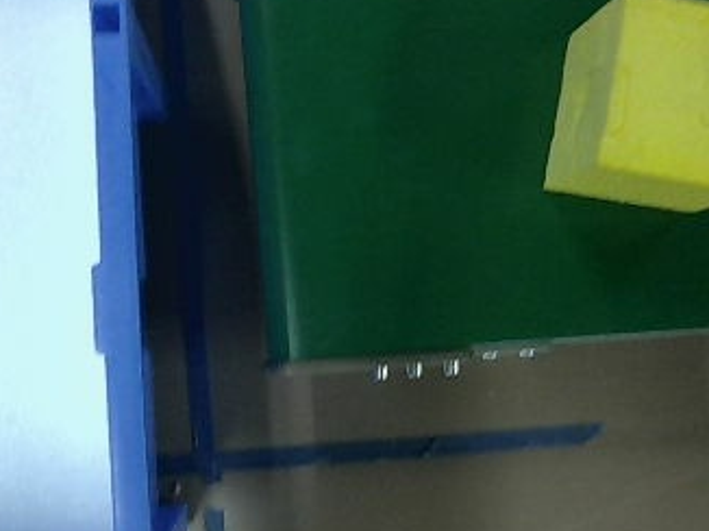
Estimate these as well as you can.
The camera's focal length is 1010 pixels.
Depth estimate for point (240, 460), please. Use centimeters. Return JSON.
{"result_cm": 46.5}

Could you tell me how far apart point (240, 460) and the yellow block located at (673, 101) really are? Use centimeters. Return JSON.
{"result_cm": 24.3}

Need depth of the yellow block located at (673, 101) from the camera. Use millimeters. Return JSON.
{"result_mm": 364}

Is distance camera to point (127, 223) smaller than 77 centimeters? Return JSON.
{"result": true}

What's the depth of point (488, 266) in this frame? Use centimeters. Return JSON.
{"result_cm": 40.6}

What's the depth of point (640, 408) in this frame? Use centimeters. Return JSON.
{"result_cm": 48.0}

